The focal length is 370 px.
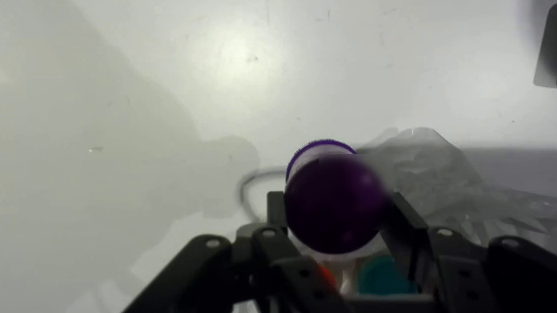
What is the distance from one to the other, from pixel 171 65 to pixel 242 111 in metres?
0.078

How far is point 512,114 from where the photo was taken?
326 mm

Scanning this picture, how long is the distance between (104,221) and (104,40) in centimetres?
17.4

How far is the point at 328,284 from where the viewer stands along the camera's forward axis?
93 mm

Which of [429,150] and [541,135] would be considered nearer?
[429,150]

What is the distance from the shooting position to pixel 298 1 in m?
0.323

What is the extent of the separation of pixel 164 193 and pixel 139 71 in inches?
4.57

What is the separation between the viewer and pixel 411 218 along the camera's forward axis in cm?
13.9

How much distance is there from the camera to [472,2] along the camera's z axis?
1.035ft

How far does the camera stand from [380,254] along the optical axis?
32.6 cm

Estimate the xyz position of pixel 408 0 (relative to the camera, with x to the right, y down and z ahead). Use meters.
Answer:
(0.110, -0.133, 0.318)

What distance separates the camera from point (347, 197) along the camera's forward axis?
0.156m

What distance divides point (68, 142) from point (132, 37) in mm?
119

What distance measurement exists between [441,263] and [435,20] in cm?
27.6

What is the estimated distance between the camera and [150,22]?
0.332m

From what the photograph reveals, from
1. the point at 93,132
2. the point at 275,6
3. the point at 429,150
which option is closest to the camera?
the point at 429,150

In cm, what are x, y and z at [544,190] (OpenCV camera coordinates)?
(23.6, 3.1, 33.4)

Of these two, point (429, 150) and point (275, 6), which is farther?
point (275, 6)

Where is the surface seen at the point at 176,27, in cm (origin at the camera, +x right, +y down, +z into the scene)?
(-9.2, -11.7, 33.2)

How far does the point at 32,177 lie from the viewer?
1.176 feet

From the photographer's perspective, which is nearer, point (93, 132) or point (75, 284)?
point (93, 132)

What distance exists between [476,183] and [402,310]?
210 millimetres

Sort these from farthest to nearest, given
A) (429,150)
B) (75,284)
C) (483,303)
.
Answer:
(75,284), (429,150), (483,303)
